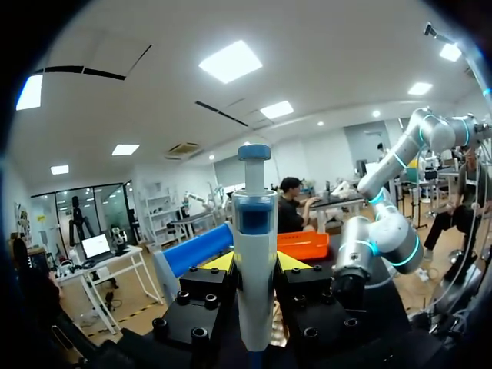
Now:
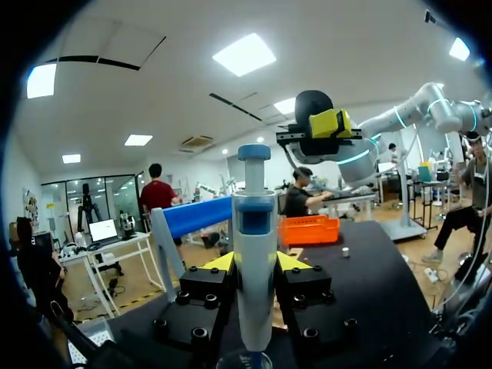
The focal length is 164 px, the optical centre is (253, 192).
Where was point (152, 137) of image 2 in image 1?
[139, 146]
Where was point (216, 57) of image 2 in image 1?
[202, 65]
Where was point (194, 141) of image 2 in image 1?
[181, 148]
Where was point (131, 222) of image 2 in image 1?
[123, 237]
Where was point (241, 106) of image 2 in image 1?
[228, 112]
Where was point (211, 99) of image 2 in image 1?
[196, 107]
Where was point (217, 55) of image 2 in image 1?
[204, 63]
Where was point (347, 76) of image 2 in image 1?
[335, 80]
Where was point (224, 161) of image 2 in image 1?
[212, 167]
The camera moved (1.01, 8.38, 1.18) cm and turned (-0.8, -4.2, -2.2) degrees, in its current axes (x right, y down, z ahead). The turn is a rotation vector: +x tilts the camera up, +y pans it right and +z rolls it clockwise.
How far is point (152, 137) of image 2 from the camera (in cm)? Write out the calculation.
In image 1: (139, 146)
Lens distortion: too large to triangulate
Estimated depth ≈ 317.7 cm
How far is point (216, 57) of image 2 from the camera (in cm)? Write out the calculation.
In image 1: (202, 65)
Lens distortion: too large to triangulate
Estimated depth ≈ 135.4 cm
